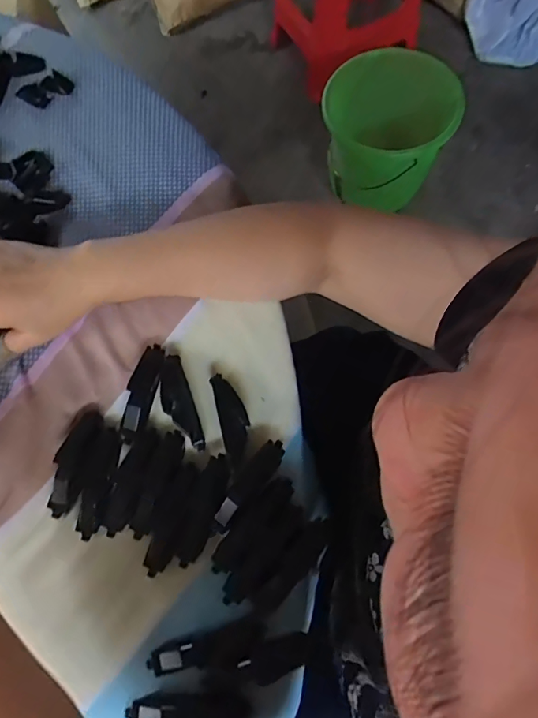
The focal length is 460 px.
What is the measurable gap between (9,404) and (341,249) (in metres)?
0.302

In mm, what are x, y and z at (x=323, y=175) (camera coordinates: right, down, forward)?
(170, -570, 1438)

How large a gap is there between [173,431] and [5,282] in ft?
0.544

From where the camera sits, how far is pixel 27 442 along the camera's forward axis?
1.239ft

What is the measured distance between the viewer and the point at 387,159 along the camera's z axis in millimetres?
1117

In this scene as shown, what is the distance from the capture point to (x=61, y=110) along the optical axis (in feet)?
1.633

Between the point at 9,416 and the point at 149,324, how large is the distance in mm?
139

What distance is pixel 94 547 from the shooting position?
1.116 feet

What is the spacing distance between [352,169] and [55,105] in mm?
872

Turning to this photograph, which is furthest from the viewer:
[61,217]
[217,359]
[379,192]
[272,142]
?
[272,142]

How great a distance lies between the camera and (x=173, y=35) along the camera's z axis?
1.692 metres

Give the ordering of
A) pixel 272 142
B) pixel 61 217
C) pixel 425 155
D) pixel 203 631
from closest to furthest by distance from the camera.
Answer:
pixel 203 631, pixel 61 217, pixel 425 155, pixel 272 142

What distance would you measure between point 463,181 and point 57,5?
1.733 m

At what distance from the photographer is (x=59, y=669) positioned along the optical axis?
312 millimetres

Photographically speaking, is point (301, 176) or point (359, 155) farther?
point (301, 176)

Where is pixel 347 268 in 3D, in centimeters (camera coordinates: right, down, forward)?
(6.1, -7.1, 36.2)

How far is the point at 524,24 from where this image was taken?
5.168 ft

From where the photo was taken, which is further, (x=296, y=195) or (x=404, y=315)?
(x=296, y=195)

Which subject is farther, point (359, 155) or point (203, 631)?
point (359, 155)

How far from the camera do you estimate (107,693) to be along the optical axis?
30.8cm

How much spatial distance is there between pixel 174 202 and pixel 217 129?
4.478 ft

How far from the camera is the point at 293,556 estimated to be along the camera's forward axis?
328 mm

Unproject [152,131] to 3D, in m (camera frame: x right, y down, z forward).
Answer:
(-0.118, -0.231, 0.469)
